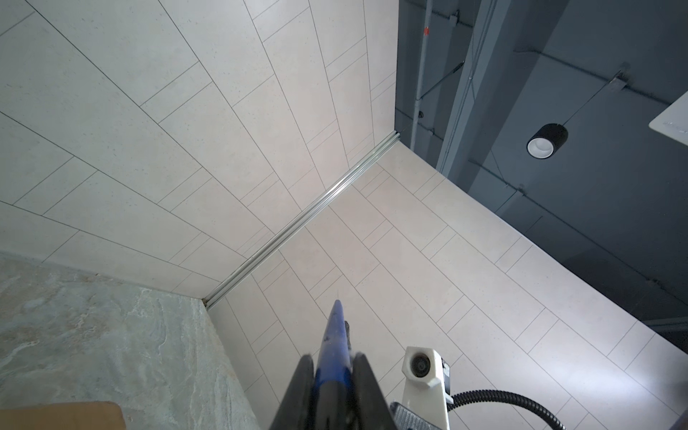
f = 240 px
Operator: Depth of the spot at (531, 72) from the viewer (centimetres)?
Robot: 201.3
Operator: Depth difference? the spot at (583, 329) vs. the spot at (74, 328). Answer in centimetres.
Robot: 20.3
Operator: Say the depth of the spot at (156, 306). Answer in centimetres.
Robot: 63.5
Operator: Could you estimate how far the spot at (594, 391) is from the camera (centimetres)?
Robot: 58.5
Operator: Let me know the depth of the spot at (550, 337). Answer in centimetres.
Robot: 63.9
Operator: the depth at the spot at (424, 337) (centimetres)?
Robot: 70.8
